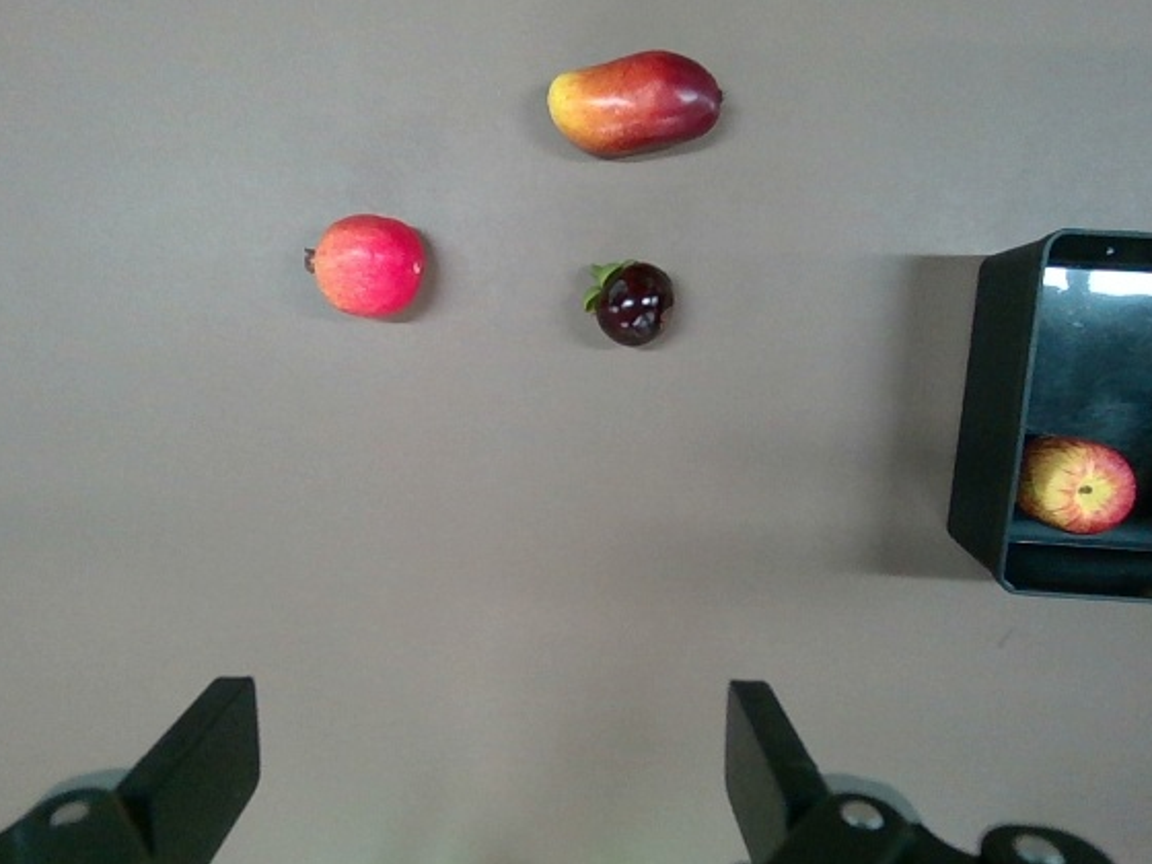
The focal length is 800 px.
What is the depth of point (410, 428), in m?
0.646
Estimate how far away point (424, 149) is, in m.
0.615
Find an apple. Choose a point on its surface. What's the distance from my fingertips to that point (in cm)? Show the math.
Where the fingertips would meet: pixel (491, 721), depth ≈ 16.4 cm
Apple: pixel (1081, 488), depth ≈ 55.5 cm
Forward = object depth − fingertip depth = 55.5 − 16.4 = 39.1 cm
Right of the fingertips ≈ 39.0 cm
Down from the fingertips ≈ -1.4 cm
Distance = √(forward² + right² + down²) = √(39.1² + 39.0² + (-1.4)²) = 55.2 cm
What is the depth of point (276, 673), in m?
0.681
